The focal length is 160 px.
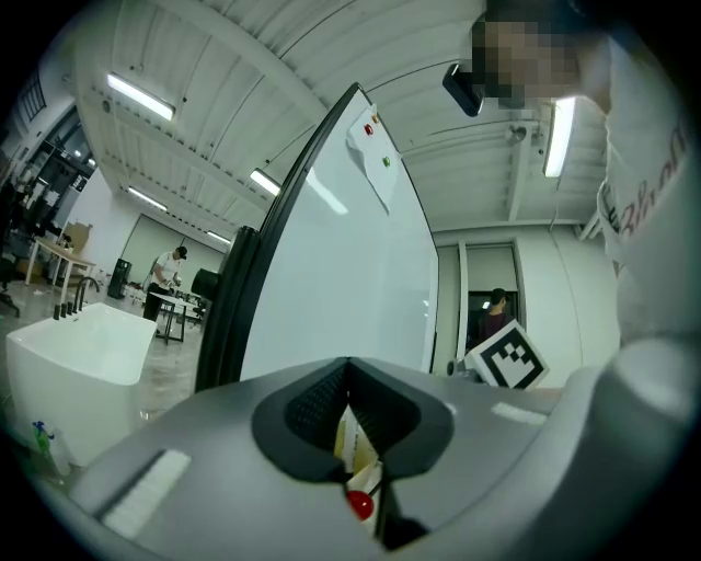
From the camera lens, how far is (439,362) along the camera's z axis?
70.07 inches

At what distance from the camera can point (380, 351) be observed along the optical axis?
340mm

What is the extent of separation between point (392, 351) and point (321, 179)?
40.4 cm

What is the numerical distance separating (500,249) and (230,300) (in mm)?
2844

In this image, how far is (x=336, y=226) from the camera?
0.749 ft

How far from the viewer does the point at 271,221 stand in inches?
5.80

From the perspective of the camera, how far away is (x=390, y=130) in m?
1.21

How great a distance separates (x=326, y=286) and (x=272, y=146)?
86.32 inches

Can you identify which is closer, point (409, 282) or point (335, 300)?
point (335, 300)

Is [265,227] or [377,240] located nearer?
[265,227]

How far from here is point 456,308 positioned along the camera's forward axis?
191.0cm

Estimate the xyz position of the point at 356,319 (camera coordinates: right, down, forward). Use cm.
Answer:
(1.1, 6.5, 26.6)

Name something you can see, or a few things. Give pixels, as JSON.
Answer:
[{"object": "box", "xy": [354, 445]}]

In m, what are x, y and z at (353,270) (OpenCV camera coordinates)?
(0.006, -0.015, 0.260)

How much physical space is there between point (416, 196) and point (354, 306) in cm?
63.4

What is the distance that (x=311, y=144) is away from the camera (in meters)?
0.18

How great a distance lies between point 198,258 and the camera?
13.415 feet

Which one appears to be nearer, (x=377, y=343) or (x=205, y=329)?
(x=205, y=329)
